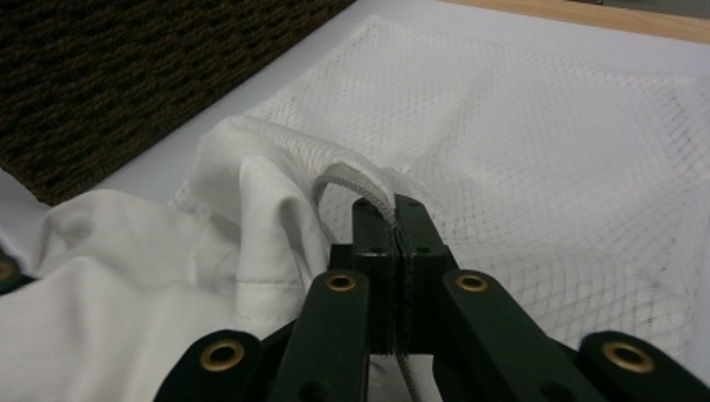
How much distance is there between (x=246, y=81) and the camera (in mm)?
307

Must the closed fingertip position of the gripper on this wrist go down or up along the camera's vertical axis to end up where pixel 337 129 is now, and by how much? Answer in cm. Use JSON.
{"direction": "up", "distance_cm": 5.6}

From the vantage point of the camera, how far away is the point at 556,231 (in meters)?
0.187

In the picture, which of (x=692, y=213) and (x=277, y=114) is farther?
(x=277, y=114)

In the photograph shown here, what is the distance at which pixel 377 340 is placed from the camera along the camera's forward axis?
0.079 meters

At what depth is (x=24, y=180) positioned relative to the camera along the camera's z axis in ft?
0.687

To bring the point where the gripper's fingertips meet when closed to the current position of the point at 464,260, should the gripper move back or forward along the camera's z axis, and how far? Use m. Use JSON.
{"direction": "forward", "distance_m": 0.067}

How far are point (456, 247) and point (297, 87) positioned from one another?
184 mm

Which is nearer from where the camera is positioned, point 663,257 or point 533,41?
point 663,257

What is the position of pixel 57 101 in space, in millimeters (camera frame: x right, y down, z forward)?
(-170, -57, 207)

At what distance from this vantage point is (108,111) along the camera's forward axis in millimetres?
229

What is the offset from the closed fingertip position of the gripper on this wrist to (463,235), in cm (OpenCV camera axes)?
(4.8, 1.2, 7.8)

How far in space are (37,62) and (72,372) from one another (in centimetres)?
16.0

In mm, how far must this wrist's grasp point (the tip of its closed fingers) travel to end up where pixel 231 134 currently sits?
66

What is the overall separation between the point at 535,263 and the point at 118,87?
0.863ft

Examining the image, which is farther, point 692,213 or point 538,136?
point 538,136

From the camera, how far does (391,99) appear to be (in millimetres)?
272

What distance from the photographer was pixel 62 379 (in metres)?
0.156

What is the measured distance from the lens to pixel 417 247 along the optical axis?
0.268 ft

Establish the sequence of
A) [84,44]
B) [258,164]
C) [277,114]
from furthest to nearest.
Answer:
[277,114] > [84,44] > [258,164]

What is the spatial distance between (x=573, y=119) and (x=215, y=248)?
23.8cm

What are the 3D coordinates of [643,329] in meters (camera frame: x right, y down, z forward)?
(0.122, 0.054, 0.153)

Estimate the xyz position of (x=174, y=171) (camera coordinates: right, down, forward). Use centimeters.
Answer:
(-12.0, -1.9, 24.3)

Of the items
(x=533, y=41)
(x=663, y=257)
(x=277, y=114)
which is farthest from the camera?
(x=533, y=41)

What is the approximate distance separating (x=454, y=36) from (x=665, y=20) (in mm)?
196

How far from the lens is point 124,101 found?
23.4 cm

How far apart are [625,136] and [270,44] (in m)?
0.274
